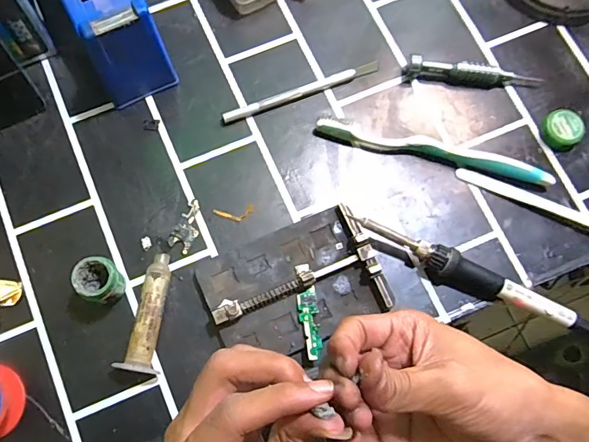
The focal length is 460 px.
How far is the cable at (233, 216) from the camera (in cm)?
35.8
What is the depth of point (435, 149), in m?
0.35
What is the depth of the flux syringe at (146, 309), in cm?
33.4
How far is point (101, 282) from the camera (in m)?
0.32
